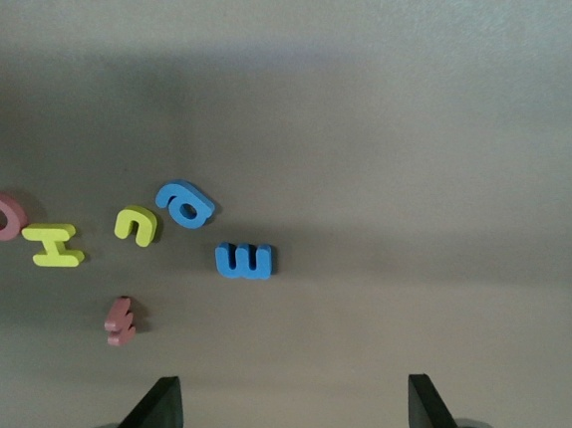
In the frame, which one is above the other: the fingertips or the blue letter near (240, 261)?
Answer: The blue letter near (240, 261).
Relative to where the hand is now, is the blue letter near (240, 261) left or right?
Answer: Left.
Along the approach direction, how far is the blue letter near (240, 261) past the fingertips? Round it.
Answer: Approximately 10 centimetres.
